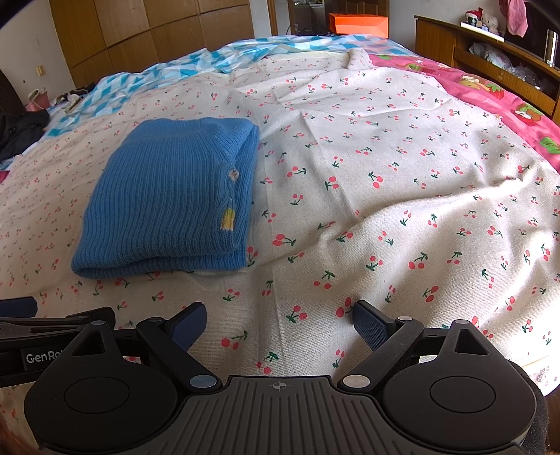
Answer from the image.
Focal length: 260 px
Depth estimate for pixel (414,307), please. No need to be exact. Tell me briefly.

From where the picture was taken, pixel (414,307) is about 15cm away.

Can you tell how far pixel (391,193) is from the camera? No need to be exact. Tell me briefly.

The z-distance from the camera to pixel (391,193) is 22cm.

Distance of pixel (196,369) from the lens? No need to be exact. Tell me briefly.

Pixel (196,369) is at a depth of 6cm.

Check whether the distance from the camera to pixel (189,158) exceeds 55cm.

no

